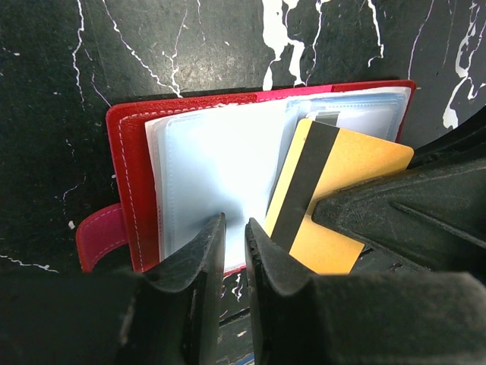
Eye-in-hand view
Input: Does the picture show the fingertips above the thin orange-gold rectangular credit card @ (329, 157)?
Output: no
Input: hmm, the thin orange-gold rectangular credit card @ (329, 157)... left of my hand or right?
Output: right
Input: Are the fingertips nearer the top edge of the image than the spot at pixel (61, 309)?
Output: yes
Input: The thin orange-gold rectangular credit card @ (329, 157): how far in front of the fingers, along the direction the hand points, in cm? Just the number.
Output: 1.8
